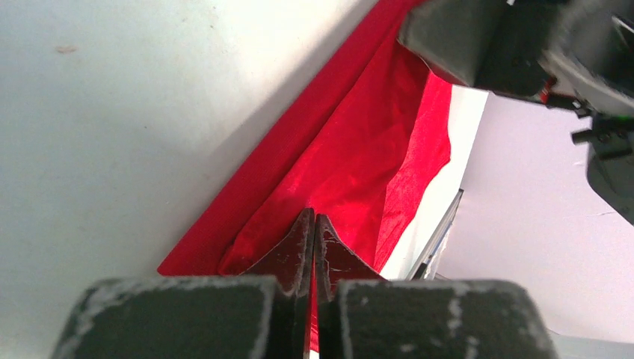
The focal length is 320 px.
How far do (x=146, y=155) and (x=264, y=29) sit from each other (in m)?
0.049

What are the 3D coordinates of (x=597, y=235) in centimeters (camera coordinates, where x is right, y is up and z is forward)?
(50.4, -9.9, 57.4)

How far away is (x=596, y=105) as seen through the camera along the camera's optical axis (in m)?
0.138

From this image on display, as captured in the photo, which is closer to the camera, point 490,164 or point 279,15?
point 279,15

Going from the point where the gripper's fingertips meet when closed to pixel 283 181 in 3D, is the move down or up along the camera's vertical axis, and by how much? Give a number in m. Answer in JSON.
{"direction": "up", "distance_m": 0.018}

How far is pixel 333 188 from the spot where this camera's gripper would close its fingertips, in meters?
0.019

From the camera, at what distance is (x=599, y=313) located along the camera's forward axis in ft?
2.124

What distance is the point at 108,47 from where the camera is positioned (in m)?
0.062

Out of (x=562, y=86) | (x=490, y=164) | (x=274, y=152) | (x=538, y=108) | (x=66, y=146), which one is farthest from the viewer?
(x=490, y=164)

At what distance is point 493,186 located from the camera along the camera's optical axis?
646mm

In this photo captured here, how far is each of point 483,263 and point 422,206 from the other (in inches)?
18.92

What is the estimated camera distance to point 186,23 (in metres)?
0.073

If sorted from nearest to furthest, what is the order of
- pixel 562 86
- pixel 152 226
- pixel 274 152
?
1. pixel 152 226
2. pixel 274 152
3. pixel 562 86

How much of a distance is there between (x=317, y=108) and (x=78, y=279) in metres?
0.088

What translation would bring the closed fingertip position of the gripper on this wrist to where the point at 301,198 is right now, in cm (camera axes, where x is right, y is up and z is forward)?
(-0.6, 1.0, -1.5)

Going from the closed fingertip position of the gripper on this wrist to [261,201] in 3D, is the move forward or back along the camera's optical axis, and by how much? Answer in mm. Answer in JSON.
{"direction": "back", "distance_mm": 38}

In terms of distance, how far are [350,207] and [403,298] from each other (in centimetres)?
14.9

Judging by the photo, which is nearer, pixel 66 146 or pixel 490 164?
pixel 66 146

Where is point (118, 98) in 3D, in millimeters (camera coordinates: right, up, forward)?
(-42, 17, 67)

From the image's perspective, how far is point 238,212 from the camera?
10.4cm

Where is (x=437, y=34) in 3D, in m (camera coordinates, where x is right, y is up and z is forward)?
(0.060, 0.074, 0.160)

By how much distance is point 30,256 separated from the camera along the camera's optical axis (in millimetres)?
64

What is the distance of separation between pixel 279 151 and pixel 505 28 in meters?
0.160

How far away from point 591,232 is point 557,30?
0.649m

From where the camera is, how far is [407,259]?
43.1 centimetres

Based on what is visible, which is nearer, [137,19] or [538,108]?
[137,19]

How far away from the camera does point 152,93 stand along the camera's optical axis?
73 millimetres
